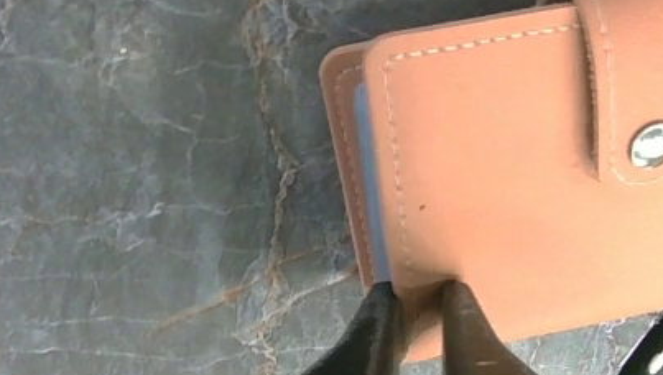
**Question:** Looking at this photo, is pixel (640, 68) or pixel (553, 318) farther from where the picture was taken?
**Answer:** pixel (553, 318)

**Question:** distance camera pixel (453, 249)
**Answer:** 5.3 in

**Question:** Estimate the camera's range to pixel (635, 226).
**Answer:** 5.3 in

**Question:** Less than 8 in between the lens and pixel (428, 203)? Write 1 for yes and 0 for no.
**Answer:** 1

